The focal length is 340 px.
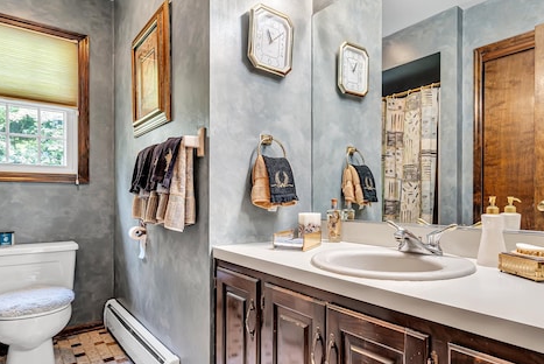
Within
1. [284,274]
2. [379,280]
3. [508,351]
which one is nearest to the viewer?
[508,351]

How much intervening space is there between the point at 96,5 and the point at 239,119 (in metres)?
2.10

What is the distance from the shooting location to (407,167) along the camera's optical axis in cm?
146

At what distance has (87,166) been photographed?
2.79 m

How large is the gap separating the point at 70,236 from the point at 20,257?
0.38 metres

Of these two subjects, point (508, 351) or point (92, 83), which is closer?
point (508, 351)

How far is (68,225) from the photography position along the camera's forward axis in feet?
8.85

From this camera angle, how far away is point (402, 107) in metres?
1.49

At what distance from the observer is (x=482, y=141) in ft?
3.91

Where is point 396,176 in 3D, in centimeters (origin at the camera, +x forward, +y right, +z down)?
(150, 56, -2)

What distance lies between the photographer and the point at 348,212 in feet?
5.74

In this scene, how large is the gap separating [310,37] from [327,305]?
4.99 ft

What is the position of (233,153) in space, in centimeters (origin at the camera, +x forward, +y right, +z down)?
(161, -17, -13)

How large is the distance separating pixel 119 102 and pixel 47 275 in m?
1.37

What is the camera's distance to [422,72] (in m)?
1.42

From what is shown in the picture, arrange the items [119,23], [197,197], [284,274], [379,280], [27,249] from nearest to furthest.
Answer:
1. [379,280]
2. [284,274]
3. [197,197]
4. [27,249]
5. [119,23]

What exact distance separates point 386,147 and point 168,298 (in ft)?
4.59

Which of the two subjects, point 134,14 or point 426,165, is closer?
point 426,165

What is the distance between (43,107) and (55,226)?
0.88 meters

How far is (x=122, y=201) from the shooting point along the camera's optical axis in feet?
8.88

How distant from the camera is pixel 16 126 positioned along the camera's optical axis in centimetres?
260

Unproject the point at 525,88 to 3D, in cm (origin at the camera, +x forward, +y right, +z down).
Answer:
(110, 83, -31)

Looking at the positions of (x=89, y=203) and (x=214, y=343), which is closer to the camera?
(x=214, y=343)
